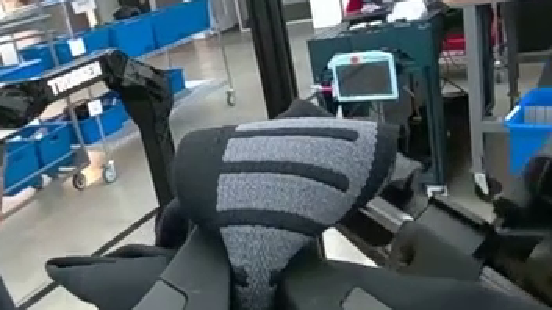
Please tell me the depth of the point at (404, 113) as seen from the camera. A rough figure will do. Tell me briefly.
Answer:
The camera depth at the point at (404, 113) is 2.8 metres.
For this image, is the point at (24, 243) less than 6 metres away from the camera? Return a boolean.
Answer:
True
What depth does the camera see the point at (435, 72) at? A rough figure will do. Tell me briefly.
Answer:
The camera depth at the point at (435, 72) is 2.6 metres.
The point at (435, 72) from the point at (58, 7), distance? A rough figure will do. Answer in a sentence.
Answer:
The distance from the point at (435, 72) to the point at (58, 7) is 2.6 metres.
